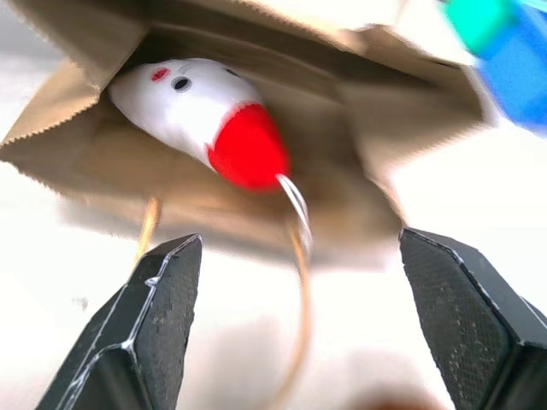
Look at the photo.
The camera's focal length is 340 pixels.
Q1. depth of the white cone toy at column 201, row 116
Give it in centimetres.
A1. I'd say 15.0 cm.

Q2. What's the z-distance of the spot at column 257, row 102 from the camera (centimetres)?
A2. 15.8 cm.

Q3. Depth reading at the spot at column 71, row 227 (centimetres)?
A3. Somewhere near 15.5 cm.

Q4. Depth reading at the spot at column 196, row 150 (centimetres)?
A4. It's roughly 15.4 cm from the lens.

Q5. The spot at column 131, row 116 or the spot at column 476, row 396: which one is nearer the camera?
A5. The spot at column 476, row 396 is in front.

Q6. Give me the direct distance from the spot at column 71, row 227 to the white cone toy at column 201, row 116. Give it in centimetres.
A6. Roughly 7.9 cm.

Q7. Need depth of the spot at column 436, row 358 from the camera. Give it in centimetres.
A7. Maybe 8.1 cm.

Q8. distance from camera to the spot at column 266, row 364 (centimetres)?
A8. Close to 14.7 cm.

